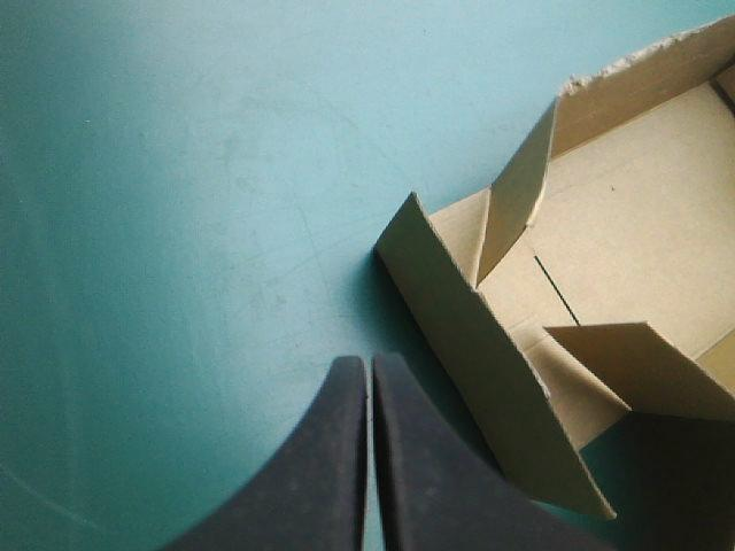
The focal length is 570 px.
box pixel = column 643, row 230
